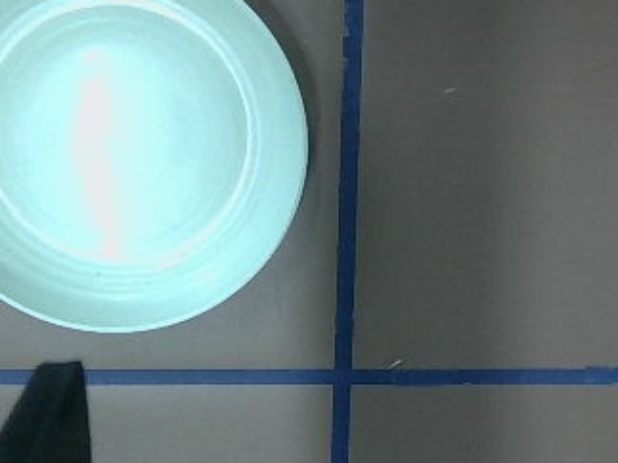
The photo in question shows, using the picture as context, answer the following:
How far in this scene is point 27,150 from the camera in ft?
1.498

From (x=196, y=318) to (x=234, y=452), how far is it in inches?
3.40

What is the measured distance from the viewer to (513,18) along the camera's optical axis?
1.475 ft

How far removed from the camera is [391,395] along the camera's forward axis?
0.517 metres

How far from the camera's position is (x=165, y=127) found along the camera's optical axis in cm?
45.6

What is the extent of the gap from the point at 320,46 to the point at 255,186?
3.11 inches

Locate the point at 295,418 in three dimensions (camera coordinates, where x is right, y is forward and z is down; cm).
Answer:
(-0.8, 52.1, 10.6)

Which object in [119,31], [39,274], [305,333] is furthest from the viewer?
[305,333]

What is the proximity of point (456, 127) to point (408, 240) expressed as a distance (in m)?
0.066

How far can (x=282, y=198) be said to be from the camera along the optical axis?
456mm

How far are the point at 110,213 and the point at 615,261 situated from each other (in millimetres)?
274

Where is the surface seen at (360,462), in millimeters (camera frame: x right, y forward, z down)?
(30, 531, 133)

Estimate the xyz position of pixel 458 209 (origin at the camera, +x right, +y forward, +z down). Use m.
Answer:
(0.080, 0.482, -0.012)

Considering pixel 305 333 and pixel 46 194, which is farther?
pixel 305 333

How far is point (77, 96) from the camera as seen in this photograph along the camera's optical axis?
44.9 cm

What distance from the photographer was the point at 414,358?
0.510 m

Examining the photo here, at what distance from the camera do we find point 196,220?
0.471 meters

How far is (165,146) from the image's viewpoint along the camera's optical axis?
18.08 inches

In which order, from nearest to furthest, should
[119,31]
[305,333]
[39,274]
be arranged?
[119,31], [39,274], [305,333]

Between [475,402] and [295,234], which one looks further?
[475,402]

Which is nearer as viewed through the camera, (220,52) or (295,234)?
(220,52)

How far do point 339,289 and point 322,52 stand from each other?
0.429ft

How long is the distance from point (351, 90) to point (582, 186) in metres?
0.135
